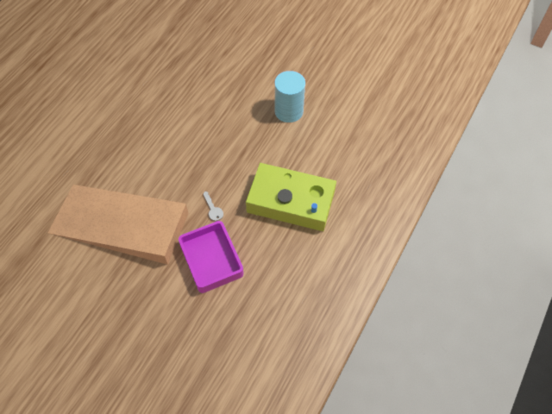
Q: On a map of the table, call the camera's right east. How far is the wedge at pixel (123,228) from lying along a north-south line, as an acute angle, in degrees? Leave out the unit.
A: 75
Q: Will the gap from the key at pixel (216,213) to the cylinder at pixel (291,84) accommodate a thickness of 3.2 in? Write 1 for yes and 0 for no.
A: 1
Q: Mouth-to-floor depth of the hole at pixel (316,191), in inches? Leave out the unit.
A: 0.4
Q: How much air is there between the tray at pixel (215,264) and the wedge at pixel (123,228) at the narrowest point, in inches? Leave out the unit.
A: 0.2
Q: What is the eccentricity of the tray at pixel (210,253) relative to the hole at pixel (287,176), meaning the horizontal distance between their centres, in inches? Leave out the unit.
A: 5.7
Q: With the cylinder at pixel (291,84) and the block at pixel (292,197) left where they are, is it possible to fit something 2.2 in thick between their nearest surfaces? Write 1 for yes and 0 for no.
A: 1
